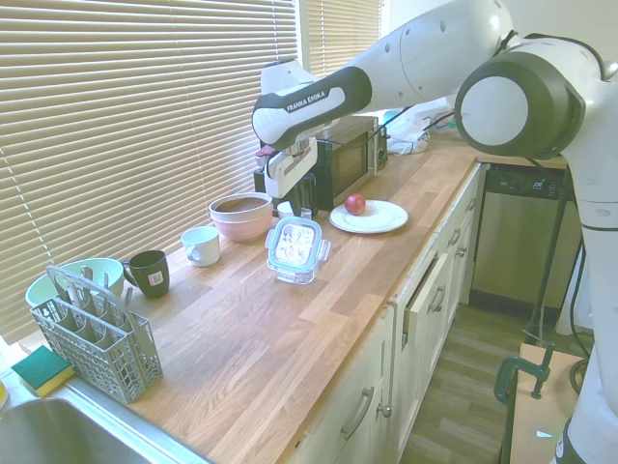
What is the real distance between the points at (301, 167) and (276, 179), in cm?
10.8
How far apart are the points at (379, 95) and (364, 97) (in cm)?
2.2
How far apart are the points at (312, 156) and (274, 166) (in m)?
0.161
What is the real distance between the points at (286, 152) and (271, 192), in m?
0.090
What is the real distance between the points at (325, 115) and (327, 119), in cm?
0.7
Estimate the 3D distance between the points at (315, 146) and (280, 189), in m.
0.177
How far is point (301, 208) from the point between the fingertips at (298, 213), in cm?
2.1
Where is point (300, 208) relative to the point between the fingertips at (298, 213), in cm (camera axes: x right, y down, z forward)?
0.5, -1.1, -2.1
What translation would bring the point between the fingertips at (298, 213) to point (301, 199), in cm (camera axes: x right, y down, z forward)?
0.8, -3.1, -2.5
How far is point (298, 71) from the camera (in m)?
0.716
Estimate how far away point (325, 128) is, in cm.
72.0
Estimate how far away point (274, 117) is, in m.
0.636
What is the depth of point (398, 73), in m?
0.504
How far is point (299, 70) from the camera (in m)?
0.719
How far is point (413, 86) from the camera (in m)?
0.508
